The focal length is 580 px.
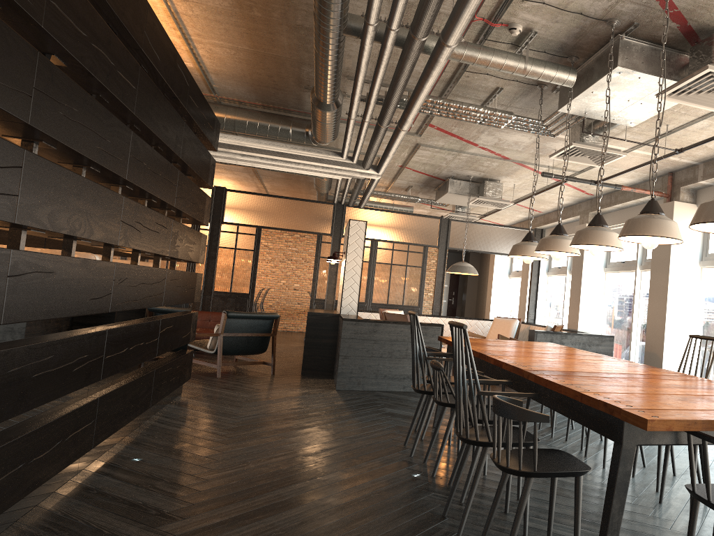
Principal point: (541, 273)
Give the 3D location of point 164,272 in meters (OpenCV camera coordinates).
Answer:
(-2.86, -0.01, 4.40)

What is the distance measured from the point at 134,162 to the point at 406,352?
3919 millimetres

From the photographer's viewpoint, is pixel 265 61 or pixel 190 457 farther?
pixel 265 61

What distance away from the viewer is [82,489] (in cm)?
303

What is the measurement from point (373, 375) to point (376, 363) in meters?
0.14

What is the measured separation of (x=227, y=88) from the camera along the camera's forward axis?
594 cm

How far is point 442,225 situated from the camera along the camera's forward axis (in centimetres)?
1137

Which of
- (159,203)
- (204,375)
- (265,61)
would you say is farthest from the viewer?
(204,375)

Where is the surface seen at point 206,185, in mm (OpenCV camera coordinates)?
(-3341, -875, 5781)

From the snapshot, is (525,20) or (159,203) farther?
(159,203)

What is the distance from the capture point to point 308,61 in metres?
5.04

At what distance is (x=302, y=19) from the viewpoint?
4.27m

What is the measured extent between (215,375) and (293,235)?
8439mm

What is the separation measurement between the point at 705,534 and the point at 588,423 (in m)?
1.18

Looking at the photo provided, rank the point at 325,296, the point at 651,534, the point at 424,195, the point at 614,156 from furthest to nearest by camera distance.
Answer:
the point at 424,195 → the point at 325,296 → the point at 614,156 → the point at 651,534

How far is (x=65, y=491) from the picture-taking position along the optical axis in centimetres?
298

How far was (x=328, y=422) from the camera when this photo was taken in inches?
197

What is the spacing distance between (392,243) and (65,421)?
9.31 m

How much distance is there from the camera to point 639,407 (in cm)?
221

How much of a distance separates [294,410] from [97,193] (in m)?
2.93

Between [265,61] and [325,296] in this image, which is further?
[325,296]

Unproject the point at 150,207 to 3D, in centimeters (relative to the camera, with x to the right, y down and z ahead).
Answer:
(-314, -53, 467)

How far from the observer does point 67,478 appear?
10.3ft
